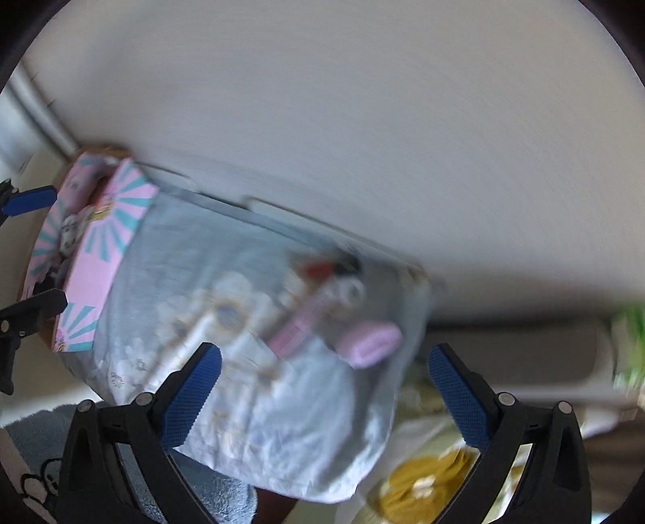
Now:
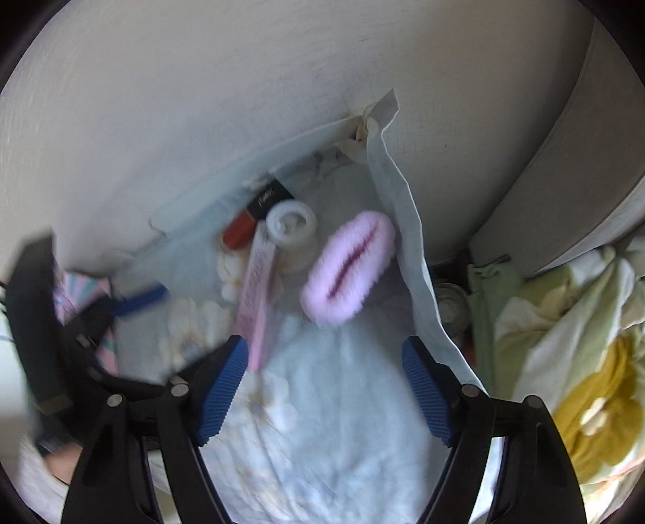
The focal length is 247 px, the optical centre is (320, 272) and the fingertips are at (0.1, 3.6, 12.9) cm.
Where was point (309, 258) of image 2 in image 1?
[348, 317]
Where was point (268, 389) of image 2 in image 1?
[281, 371]
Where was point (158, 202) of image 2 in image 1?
[267, 197]
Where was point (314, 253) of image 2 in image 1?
[352, 317]
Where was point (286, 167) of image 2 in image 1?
[369, 258]
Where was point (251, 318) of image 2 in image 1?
[299, 329]
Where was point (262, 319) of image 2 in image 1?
[304, 333]
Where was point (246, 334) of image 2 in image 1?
[288, 335]
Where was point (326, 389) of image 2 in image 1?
[315, 387]
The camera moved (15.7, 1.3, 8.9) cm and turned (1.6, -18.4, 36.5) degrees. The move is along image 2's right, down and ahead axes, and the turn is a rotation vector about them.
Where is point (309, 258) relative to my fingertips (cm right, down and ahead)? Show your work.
In image 1: (348, 317)
Lens distortion: small
Without the rotation = (348, 317) rotated by (-1.6, 18.4, -36.5) degrees = (456, 274)
Disparity in x = 456 - 309 = 147 px
Pixels from centre = 456 - 320 = 136 px
Depth = (focal length * move right - pixels from centre * move ahead) / disparity = (247 * 15.7 - 136 * 8.9) / 147 = (3877.9 - 1210.4) / 147 = 2667.5 / 147 = 18.1 cm
Right of the camera = (x - centre x) * depth / focal length = (309 - 320) * 18.1 / 247 = -0.8 cm
Down from the camera = (y - centre y) * depth / focal length = (258 - 272) * 18.1 / 247 = -1.0 cm
From the fingertips = (right, down, depth) - fingertips = (-0.8, -1.0, 18.1) - (0.1, 3.6, 12.9) = (-0.9, -4.6, 5.2) cm
Between the fingers? no
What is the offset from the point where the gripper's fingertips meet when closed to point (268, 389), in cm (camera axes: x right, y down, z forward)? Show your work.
In image 1: (281, 371)
Lens distortion: small
Without the rotation = (281, 371) rotated by (-1.6, 18.4, -36.5) degrees = (429, 362)
Disparity in x = 429 - 268 = 161 px
Pixels from centre = 429 - 320 = 109 px
Depth = (focal length * move right - pixels from centre * move ahead) / disparity = (247 * 15.7 - 109 * 8.9) / 161 = (3877.9 - 970.1) / 161 = 2907.8 / 161 = 18.1 cm
Right of the camera ~ -4.2 cm
Down from the camera ~ 9.5 cm
From the fingertips = (right, down, depth) - fingertips = (-4.2, 9.5, 18.1) - (0.1, 3.6, 12.9) = (-4.3, 5.9, 5.2) cm
Between the fingers? no
